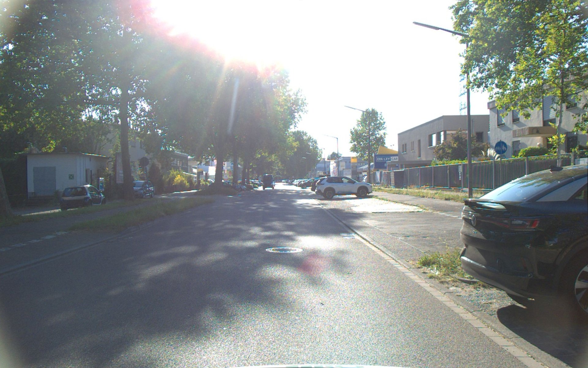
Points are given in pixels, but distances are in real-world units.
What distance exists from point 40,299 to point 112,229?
30.9 ft

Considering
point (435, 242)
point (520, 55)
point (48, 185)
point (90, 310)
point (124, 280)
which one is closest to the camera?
point (90, 310)

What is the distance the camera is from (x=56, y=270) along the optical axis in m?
9.31

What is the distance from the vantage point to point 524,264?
17.4 ft

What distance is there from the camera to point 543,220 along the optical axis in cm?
520

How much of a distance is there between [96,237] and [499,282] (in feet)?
40.9

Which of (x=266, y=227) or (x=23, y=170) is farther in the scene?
(x=23, y=170)

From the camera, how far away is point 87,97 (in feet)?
105

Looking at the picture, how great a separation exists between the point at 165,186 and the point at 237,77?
1862 centimetres

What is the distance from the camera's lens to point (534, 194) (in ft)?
17.9

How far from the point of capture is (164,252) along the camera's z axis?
11.3 metres

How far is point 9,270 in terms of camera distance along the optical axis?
9592 mm

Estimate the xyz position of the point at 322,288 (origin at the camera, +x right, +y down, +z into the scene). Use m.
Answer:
(0.35, 1.49, 7.19)

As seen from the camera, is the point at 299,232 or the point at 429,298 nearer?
the point at 429,298

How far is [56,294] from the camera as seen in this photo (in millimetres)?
7310

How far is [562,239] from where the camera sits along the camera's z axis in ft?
16.9

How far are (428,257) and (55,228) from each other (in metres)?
12.1

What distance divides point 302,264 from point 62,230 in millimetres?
9610

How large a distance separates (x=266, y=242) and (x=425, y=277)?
5.44 meters

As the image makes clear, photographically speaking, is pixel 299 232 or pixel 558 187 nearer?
pixel 558 187

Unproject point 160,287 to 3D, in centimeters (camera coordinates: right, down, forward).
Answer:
(-207, 151, 738)

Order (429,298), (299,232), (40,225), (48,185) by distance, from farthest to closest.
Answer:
(48,185) → (40,225) → (299,232) → (429,298)

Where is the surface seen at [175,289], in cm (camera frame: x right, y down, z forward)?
(-178, 149, 711)
